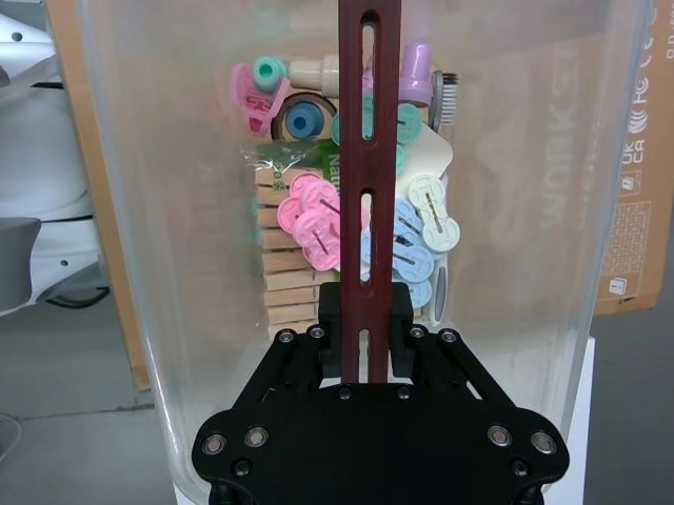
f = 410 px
Is the gap between the camera and the point at (76, 253) smaller than 29 cm? True or false? Answer: false
Given 55 cm, is the point at (141, 472) nearer the camera than that? True or false? Answer: false
In the actual world, the point at (616, 270) is how far from the point at (76, 253)? Answer: about 71 cm
How far away from the viewer does the point at (101, 369) sit? Answer: about 94 cm
how about the point at (649, 321), is it farther than 70 cm from the camera
True or false? Answer: true
Estimate how far from the lens the point at (44, 249) is. Answer: about 52 cm
Estimate the camera's range to the point at (92, 432). Answer: about 98 cm
The point at (616, 270) is less than 30 cm from camera, true? True or false? Answer: false
